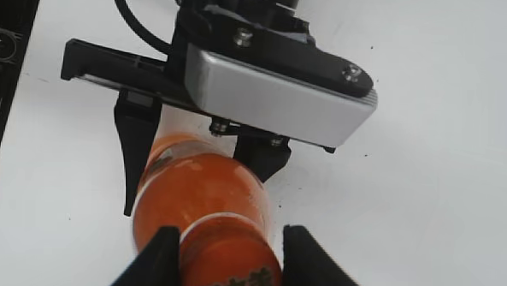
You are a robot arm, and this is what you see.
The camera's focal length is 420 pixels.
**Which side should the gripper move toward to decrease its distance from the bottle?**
Left

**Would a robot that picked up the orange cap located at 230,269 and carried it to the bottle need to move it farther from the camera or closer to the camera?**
Farther

